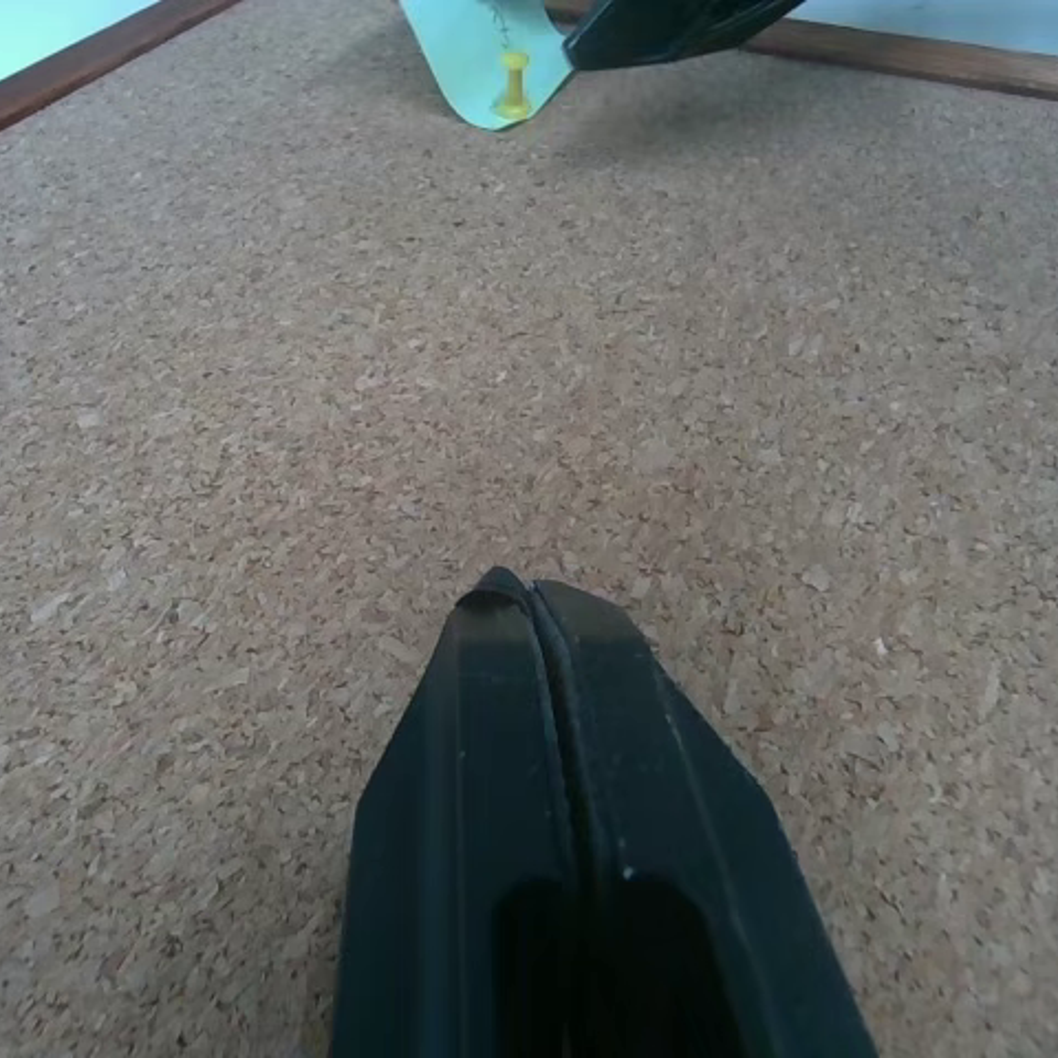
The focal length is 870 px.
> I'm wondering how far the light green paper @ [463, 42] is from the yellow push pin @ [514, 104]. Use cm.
2.0 centimetres.
